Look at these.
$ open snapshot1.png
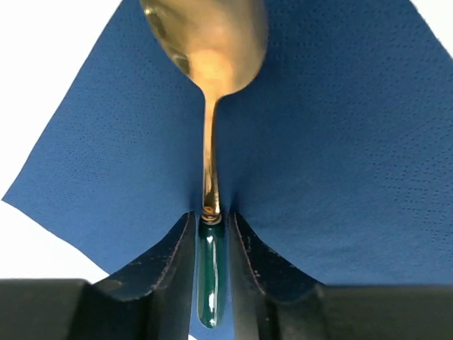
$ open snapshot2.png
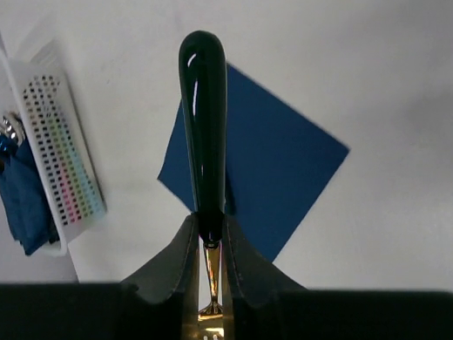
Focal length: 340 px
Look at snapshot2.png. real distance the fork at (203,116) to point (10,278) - 89.8 centimetres.
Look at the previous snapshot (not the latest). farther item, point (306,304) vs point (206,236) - Point (206,236).
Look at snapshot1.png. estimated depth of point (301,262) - 15.5 centimetres.
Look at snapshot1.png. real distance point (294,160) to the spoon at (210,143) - 3.1 centimetres.
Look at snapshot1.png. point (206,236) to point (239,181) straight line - 2.7 centimetres.
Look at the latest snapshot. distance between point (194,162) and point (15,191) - 59.6 centimetres.
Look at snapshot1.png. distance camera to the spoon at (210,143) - 12.3 centimetres.
